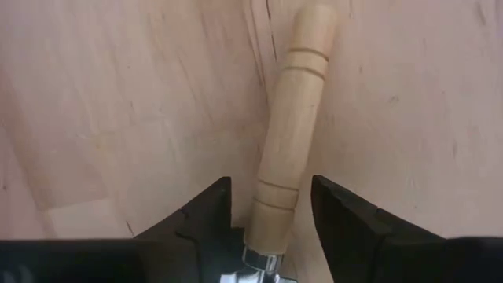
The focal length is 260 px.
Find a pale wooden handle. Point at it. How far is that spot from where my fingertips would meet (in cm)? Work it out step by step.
Where the fingertips would meet: pixel (274, 186), depth ≈ 10.9 cm
Pale wooden handle: pixel (299, 85), depth ≈ 9.8 cm
Ahead = object depth - fingertip depth = 9.8 - 10.9 = -1.1 cm
Right of the fingertips ≈ 0.9 cm
Down from the fingertips ≈ -4.1 cm
Distance = sqrt(ahead^2 + right^2 + down^2) = sqrt((-1.1)^2 + 0.9^2 + (-4.1)^2) = 4.3 cm
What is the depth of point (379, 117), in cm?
11.1
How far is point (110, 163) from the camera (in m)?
0.13
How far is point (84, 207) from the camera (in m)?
0.14
